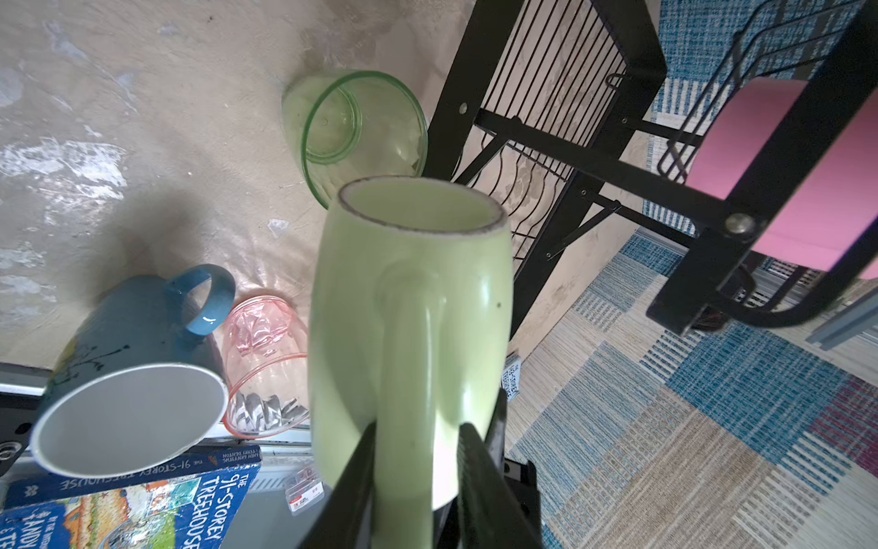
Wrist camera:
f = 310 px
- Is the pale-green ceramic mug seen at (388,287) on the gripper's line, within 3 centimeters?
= No.
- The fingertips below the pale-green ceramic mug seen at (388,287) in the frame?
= Yes.
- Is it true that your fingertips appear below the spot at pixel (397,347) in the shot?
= Yes.
